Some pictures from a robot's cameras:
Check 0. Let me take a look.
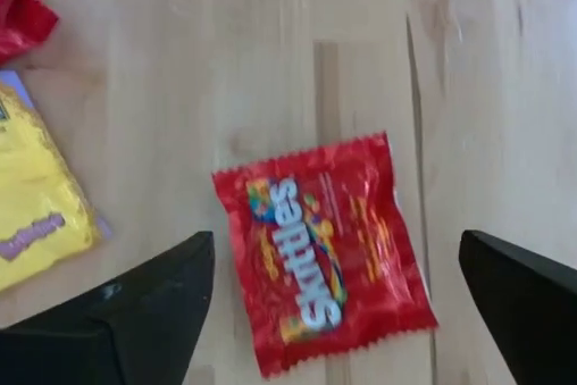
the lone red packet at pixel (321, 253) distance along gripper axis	31 mm
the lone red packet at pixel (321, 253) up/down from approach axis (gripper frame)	19 mm down
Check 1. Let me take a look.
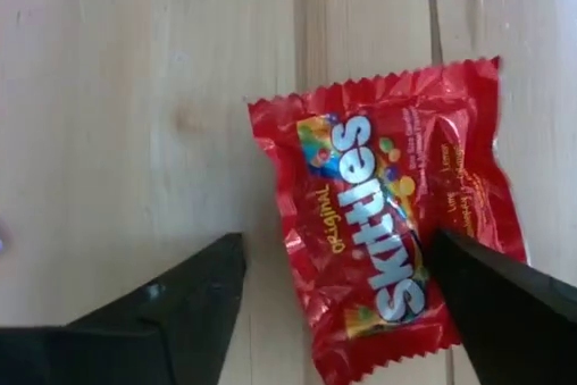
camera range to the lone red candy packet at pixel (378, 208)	89 mm
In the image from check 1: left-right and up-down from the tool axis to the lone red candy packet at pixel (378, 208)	5 mm to the right, 20 mm up
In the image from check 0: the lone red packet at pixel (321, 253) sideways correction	7 mm to the left
